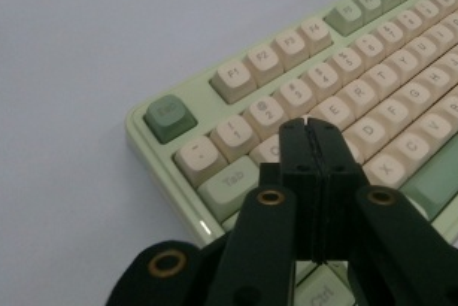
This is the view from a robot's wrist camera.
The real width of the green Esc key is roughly 1.8 centimetres.
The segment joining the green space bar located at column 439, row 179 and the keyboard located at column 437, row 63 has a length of 7.6 centimetres.
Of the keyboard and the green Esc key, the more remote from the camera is the keyboard.
